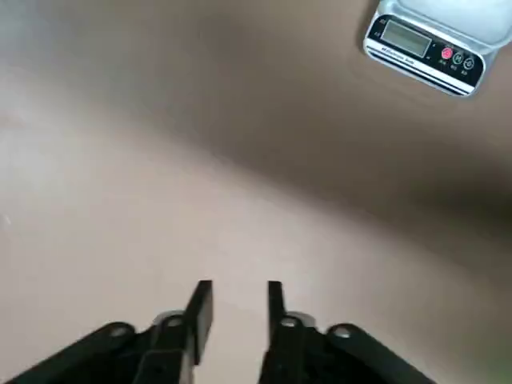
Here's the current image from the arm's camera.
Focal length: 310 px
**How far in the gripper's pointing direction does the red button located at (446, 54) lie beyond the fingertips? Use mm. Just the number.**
225

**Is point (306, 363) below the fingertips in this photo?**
yes

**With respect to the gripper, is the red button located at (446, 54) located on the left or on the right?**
right

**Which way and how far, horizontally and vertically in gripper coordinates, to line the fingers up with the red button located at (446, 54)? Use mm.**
221 to the right, 187 up

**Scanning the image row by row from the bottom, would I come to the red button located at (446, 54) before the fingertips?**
no

